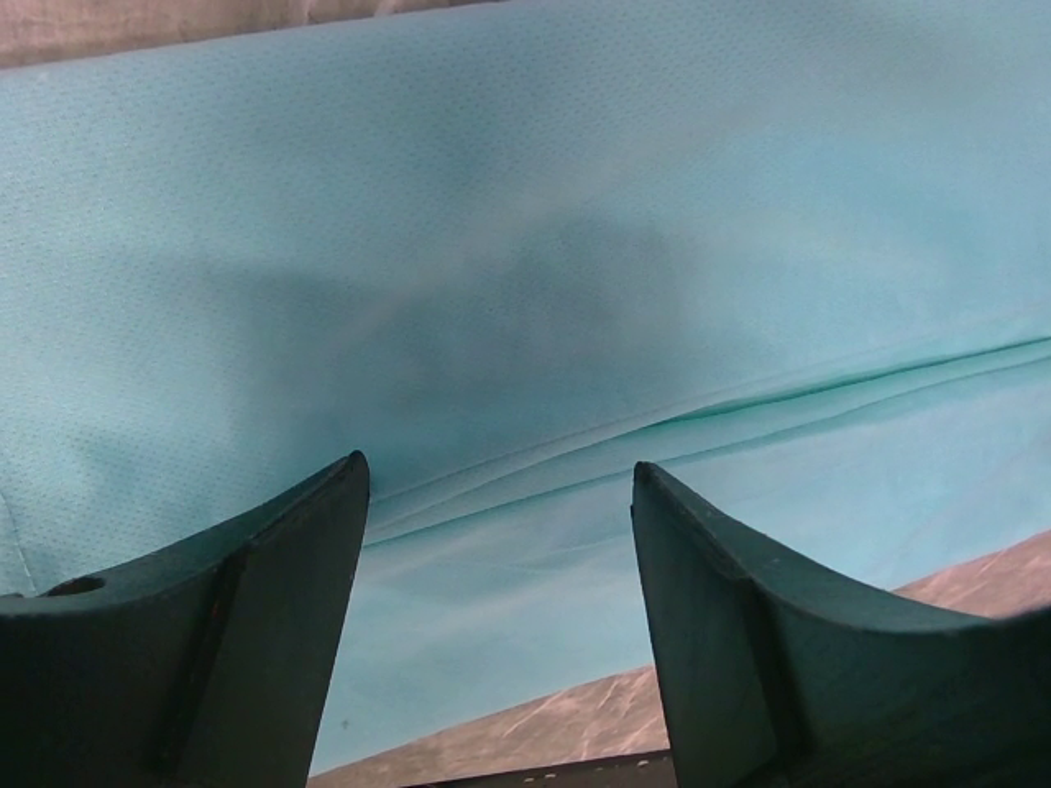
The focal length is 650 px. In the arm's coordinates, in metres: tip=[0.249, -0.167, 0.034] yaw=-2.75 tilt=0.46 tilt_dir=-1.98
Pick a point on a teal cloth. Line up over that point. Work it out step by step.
Teal cloth: pixel (527, 247)
Going straight down, the gripper lands at: (469, 417)
Gap right in the picture ≈ 0.016 m
Gap up in the picture ≈ 0.046 m
Picture right, in the arm's axes = (cos(yaw), sin(yaw)) = (cos(-2.75), sin(-2.75)) = (-0.924, -0.382)
Picture up, in the arm's axes = (-sin(yaw), cos(yaw)) = (0.382, -0.924)
Move = gap right × picture right + gap up × picture up = 0.016 × (-0.924, -0.382) + 0.046 × (0.382, -0.924) = (0.003, -0.049) m
New position = tip + move = (0.249, -0.167) + (0.003, -0.049) = (0.252, -0.216) m
Length of the move = √(0.003² + (-0.049)²) = 0.049 m
Already lined up (within 0.02 m)? 0.049 ≥ 0.02, so no
